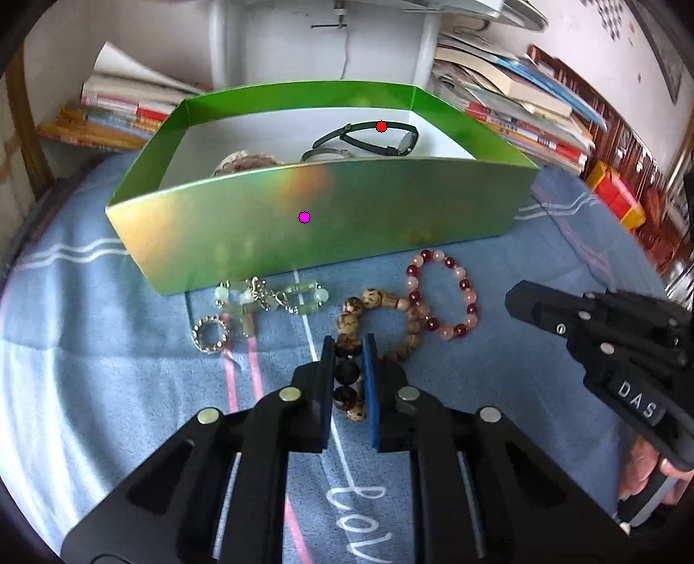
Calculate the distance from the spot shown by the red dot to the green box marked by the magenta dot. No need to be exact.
0.18 metres.
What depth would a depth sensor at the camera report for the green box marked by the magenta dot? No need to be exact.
0.13 metres.
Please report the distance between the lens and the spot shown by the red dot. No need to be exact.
0.25 metres.
